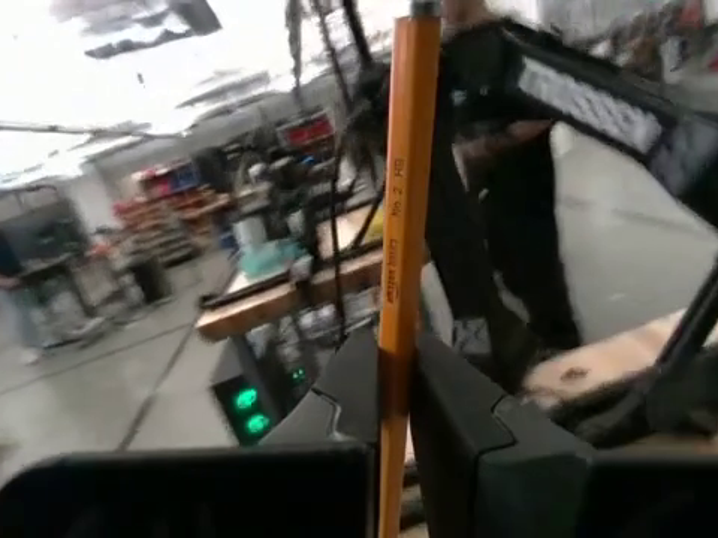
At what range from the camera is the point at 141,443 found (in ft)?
8.811

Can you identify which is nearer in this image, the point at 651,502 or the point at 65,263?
the point at 651,502

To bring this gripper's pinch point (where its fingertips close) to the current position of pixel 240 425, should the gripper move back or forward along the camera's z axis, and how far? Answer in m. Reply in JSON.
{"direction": "forward", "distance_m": 1.817}

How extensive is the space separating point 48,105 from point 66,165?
57.7cm

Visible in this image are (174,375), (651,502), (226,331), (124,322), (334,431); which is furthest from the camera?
(124,322)

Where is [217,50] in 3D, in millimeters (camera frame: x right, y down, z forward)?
(-1409, -2187, 4839)

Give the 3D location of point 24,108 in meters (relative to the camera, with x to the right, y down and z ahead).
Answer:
(-3.124, -1.503, 4.517)

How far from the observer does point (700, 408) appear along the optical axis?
0.479m

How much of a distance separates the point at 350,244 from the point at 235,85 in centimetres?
395.6

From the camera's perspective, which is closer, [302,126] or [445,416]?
[445,416]

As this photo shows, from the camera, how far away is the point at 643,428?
479 mm

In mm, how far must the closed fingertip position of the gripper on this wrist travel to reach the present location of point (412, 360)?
20

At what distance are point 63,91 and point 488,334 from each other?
5.419 meters

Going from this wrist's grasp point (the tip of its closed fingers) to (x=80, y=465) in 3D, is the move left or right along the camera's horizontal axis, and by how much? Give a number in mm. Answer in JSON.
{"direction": "left", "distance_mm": 31}

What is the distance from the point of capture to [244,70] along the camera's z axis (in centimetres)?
494.5

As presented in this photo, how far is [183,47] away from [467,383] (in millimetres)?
5517

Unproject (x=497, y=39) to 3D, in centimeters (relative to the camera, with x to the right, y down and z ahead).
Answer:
(8.1, -13.5, 28.3)

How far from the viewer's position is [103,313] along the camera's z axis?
519.6cm

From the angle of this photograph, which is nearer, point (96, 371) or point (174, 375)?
point (174, 375)

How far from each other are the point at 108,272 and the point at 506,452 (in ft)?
18.977

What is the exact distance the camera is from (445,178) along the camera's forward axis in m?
0.371

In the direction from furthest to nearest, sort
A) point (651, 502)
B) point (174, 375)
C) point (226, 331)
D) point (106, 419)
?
point (174, 375)
point (106, 419)
point (226, 331)
point (651, 502)

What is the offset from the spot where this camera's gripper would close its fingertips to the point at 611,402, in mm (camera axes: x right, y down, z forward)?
(258, 123, 401)

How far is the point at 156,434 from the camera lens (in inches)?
107.37

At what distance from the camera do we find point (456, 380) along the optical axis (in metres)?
0.079

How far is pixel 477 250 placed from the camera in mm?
395

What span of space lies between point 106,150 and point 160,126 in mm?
603
